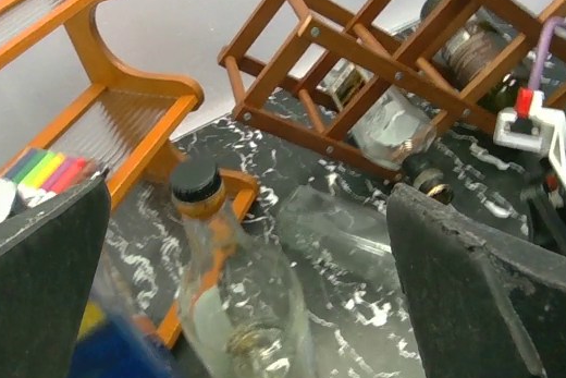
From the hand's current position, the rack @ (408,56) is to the right.
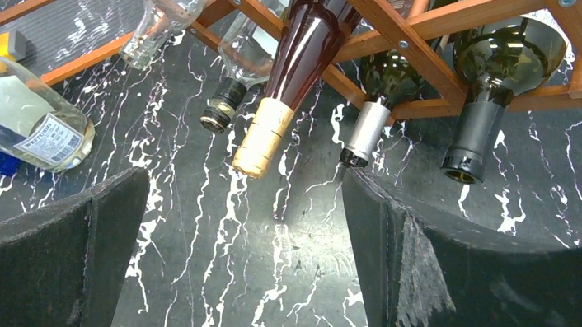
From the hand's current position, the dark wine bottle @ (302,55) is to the right.
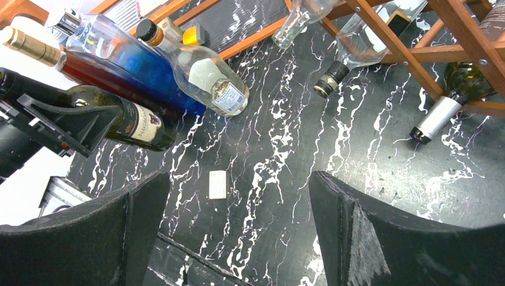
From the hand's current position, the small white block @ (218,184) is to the left.
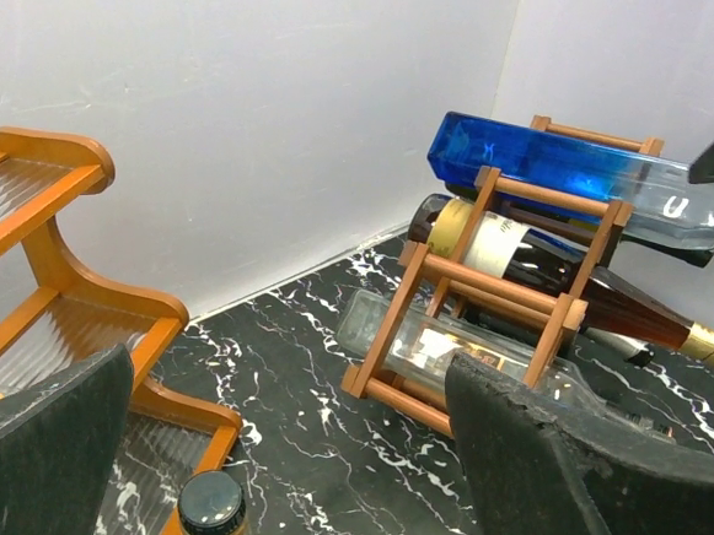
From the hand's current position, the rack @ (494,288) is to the right.
